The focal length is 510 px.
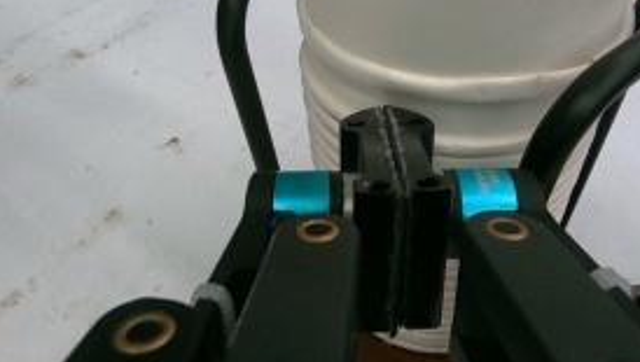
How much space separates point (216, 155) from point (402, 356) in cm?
13.9

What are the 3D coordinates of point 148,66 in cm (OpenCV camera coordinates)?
(-10.5, -7.0, 31.6)

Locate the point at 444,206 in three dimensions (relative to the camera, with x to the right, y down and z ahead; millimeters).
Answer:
(19, 4, 75)

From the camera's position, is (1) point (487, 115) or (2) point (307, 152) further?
(2) point (307, 152)

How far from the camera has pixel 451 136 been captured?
91mm

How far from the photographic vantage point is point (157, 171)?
254 millimetres

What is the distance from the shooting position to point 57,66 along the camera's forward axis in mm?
325

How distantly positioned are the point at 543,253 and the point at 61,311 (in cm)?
20.1

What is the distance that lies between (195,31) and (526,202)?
0.306 m

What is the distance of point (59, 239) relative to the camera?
232 mm

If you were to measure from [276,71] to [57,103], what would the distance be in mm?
128

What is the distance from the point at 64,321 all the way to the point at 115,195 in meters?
0.065

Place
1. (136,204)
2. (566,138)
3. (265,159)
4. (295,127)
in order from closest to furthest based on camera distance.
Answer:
(566,138)
(265,159)
(136,204)
(295,127)

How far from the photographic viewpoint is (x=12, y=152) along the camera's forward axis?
0.898ft

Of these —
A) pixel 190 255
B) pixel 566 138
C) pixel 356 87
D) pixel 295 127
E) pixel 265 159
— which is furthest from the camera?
pixel 295 127

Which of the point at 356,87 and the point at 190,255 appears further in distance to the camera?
the point at 190,255

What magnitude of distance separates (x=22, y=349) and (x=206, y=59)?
0.187m

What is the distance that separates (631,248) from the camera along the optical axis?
0.647ft

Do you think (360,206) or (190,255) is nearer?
(360,206)

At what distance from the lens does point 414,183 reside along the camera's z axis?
0.075 meters

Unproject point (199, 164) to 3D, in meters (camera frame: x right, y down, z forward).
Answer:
(-0.059, -0.008, 0.255)

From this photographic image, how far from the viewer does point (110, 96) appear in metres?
0.299

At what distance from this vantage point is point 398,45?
86 mm
